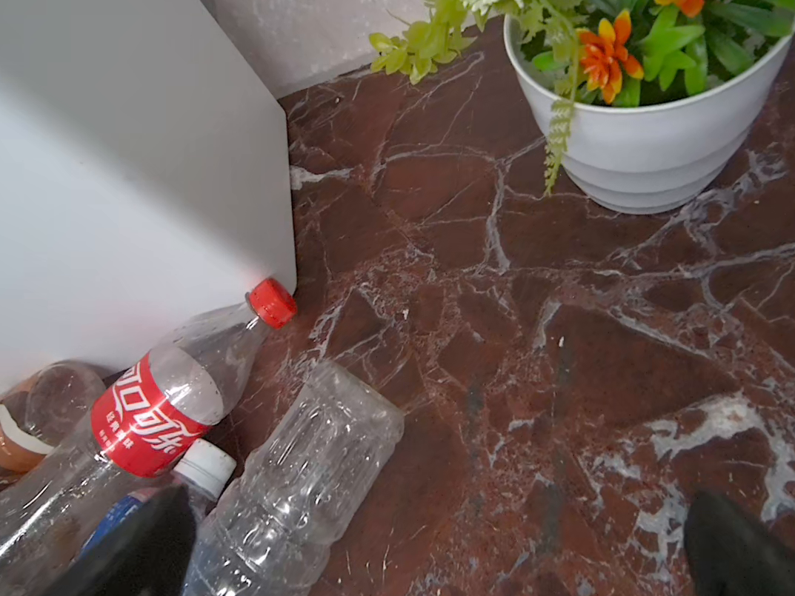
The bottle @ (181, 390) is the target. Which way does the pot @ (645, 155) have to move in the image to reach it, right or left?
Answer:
left
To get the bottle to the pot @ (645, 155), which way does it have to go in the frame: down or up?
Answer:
up
